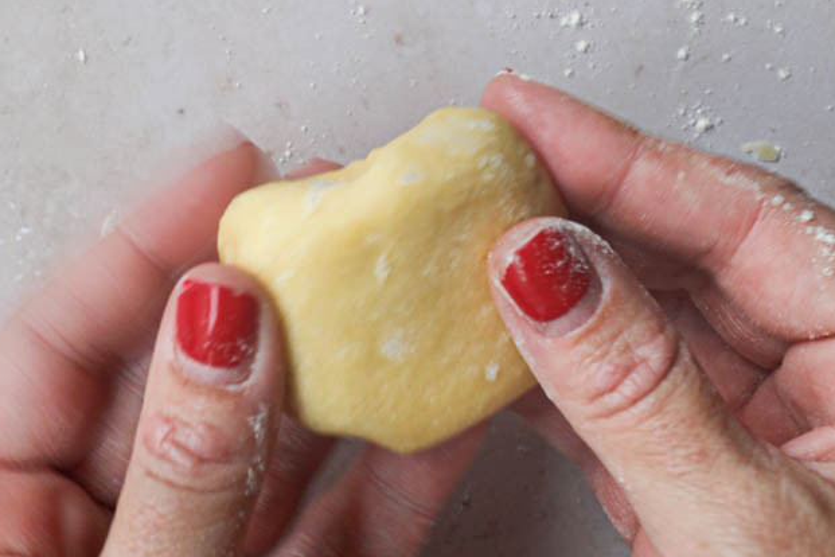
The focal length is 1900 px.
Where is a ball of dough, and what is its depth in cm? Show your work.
Pixel: (395, 276)
Edges: (344, 431), (451, 108)
Span in the image = √((451 − 344)² + (431 − 108)²) = 340 px
True span ≈ 5.3 cm
Distance from the camera = focal length × true span ÷ span in the image = 1900 × 5.3 ÷ 340 = 29.6 cm
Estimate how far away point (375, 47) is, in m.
0.378
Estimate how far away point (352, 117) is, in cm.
37.8
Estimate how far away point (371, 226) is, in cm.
29.1
